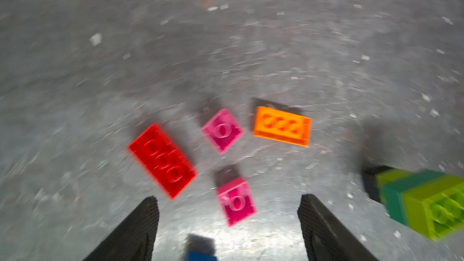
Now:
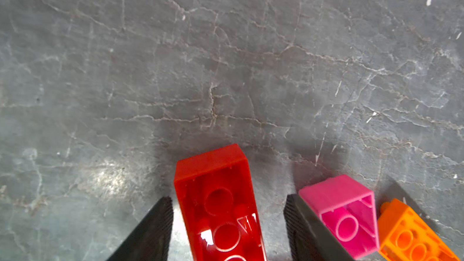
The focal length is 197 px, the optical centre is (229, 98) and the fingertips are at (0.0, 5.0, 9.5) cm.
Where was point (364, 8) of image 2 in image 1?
[191, 29]
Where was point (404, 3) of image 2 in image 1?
[210, 15]
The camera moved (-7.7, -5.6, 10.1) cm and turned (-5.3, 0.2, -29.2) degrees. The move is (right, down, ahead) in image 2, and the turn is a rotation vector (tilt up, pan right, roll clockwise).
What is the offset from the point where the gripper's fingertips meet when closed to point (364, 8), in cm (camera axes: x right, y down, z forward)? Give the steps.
Match in image 1: (191, 29)
Lens distortion: small
Without the rotation = (191, 29) rotated by (5.3, -0.2, 29.2) degrees = (234, -2)
Parallax in x = 234 - 364 = -130 px
Pixels from centre = 234 - 229 = 5 px
Depth = (focal length · move right - pixels from centre · move ahead) / parallax = (197 · (-7.7) - 5 · 10.1) / (-130) = (-1516.9 - 50.5) / (-130) = -1567.4 / (-130) = 12.1 cm
Right of the camera ≈ 8.3 cm
Down from the camera ≈ -5.2 cm
Offset = (right, down, depth) - fingertips = (8.3, -5.2, 12.1) - (0.0, 5.0, 9.5) = (8.3, -10.2, 2.6) cm
Is that point where the fingertips would close? no
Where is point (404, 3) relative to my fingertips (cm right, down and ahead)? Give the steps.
Match in image 1: (210, 15)
Lens distortion: small
Without the rotation = (210, 15) rotated by (5.3, -0.2, 29.2) degrees = (258, -5)
Parallax in x = 258 - 404 = -146 px
Pixels from centre = 258 - 229 = 29 px
Depth = (focal length · move right - pixels from centre · move ahead) / parallax = (197 · (-7.7) - 29 · 10.1) / (-146) = (-1516.9 - 292.9) / (-146) = -1809.8 / (-146) = 12.4 cm
Right of the camera ≈ 11.0 cm
Down from the camera ≈ -5.6 cm
Offset = (right, down, depth) - fingertips = (11.0, -5.6, 12.4) - (0.0, 5.0, 9.5) = (11.0, -10.6, 2.9) cm
Is that point where the fingertips would close? no
